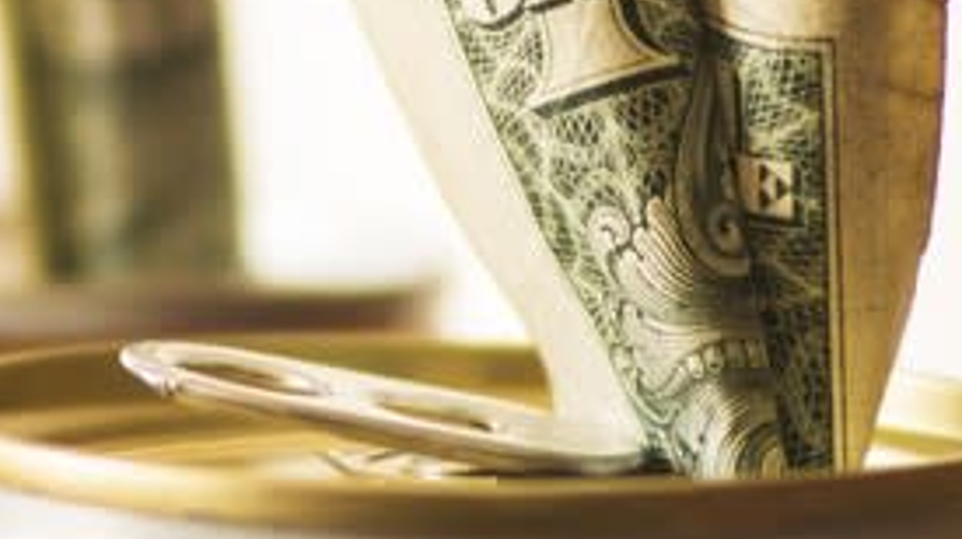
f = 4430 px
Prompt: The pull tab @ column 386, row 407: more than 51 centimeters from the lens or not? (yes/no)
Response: no

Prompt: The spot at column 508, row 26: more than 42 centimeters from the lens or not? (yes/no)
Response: no

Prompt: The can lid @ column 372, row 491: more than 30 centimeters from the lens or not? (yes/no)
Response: no

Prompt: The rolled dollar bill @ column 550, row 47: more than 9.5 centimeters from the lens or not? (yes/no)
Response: yes

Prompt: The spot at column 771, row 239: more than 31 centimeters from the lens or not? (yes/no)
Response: no

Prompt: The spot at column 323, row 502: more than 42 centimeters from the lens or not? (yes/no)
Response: no

